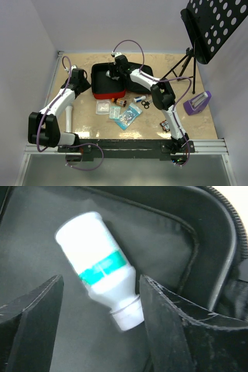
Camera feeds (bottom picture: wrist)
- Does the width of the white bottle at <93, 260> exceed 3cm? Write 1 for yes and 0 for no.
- 1
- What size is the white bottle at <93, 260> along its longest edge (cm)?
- Roughly 10.5cm.
